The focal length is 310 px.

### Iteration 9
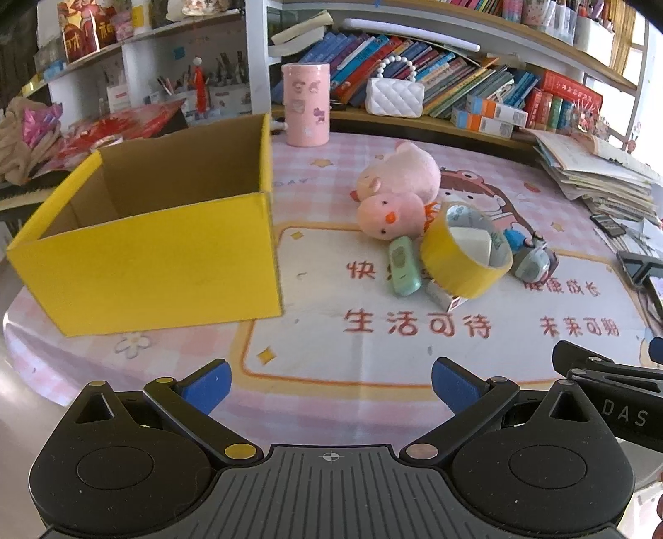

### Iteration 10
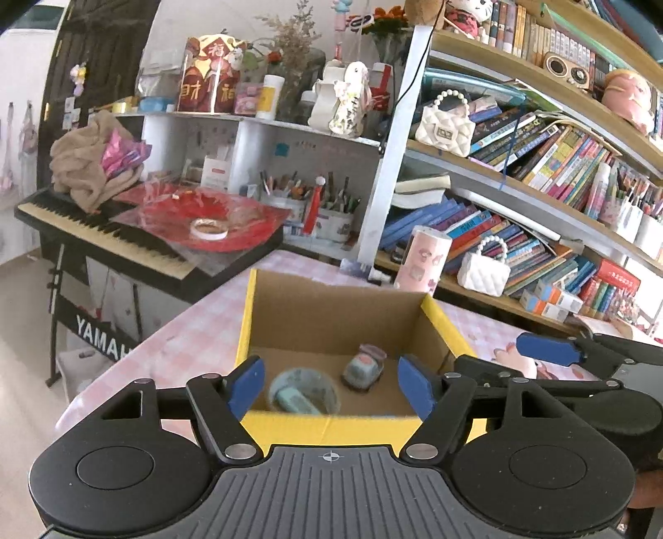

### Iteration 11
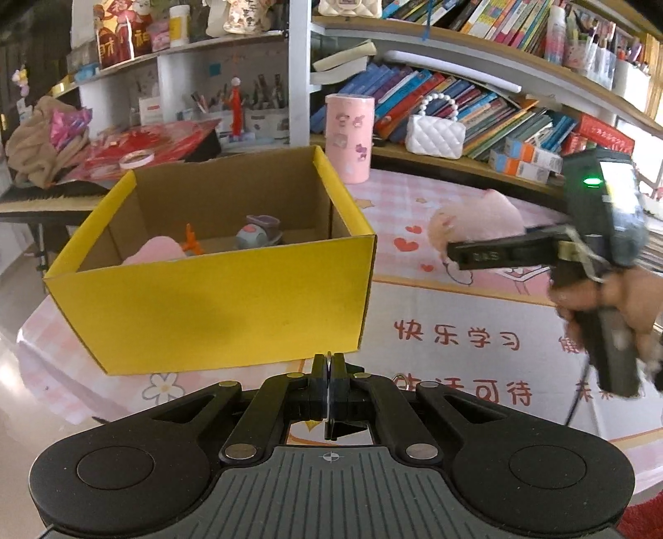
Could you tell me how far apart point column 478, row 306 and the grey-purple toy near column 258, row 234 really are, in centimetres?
25.4

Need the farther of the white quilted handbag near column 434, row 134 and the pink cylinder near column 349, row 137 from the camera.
white quilted handbag

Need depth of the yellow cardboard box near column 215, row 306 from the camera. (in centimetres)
19.5

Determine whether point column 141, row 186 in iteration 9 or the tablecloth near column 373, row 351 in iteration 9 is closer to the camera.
tablecloth near column 373, row 351 in iteration 9

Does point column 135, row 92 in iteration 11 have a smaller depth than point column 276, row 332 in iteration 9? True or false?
false

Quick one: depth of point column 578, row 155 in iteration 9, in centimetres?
41.0

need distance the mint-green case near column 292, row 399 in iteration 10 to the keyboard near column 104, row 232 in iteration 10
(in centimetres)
60.5

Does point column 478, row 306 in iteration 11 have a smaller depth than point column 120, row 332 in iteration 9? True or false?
false

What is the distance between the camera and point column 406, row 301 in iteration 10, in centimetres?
40.4

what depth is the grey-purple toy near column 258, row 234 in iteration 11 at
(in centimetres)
32.9

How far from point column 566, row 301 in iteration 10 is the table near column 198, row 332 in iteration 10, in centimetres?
83.9

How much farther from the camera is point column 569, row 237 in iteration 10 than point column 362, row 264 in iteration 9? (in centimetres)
40.8

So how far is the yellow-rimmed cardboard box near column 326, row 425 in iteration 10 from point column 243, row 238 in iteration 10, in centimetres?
48.6

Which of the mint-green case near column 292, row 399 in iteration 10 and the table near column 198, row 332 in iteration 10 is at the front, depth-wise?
mint-green case

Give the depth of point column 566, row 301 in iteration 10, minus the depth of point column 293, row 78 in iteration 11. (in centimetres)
12.6

